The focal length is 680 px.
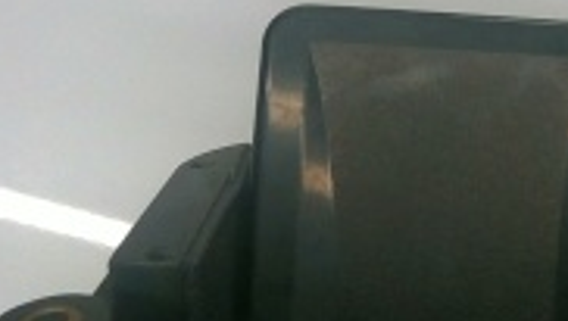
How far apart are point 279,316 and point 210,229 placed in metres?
0.015

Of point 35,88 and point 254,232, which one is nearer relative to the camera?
point 254,232

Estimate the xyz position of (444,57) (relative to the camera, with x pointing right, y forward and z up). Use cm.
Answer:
(2.3, 9.6, 1.5)

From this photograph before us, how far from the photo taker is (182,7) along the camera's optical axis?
174 mm

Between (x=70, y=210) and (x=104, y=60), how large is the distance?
0.038 metres

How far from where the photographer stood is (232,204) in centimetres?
9.0

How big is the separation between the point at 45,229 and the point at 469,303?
0.331 feet

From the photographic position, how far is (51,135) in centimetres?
16.2

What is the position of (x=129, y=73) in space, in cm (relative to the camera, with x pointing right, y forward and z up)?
(-3.5, 16.7, 2.0)

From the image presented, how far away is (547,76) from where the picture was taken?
0.094m

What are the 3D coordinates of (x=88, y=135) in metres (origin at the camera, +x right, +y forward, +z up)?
(-0.043, 0.161, 0.005)

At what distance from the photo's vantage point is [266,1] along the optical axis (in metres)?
0.171

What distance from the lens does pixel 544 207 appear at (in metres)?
0.086

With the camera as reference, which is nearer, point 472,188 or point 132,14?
point 472,188

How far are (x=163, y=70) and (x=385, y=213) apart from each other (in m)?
0.092

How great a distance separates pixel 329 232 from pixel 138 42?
99 mm

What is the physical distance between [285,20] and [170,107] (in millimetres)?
65

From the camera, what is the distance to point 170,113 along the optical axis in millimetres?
161

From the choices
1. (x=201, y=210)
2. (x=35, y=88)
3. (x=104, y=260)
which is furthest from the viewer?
(x=35, y=88)

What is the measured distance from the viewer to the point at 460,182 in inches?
3.49

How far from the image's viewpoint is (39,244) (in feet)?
0.493

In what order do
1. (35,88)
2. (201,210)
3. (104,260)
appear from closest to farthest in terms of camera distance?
1. (201,210)
2. (104,260)
3. (35,88)
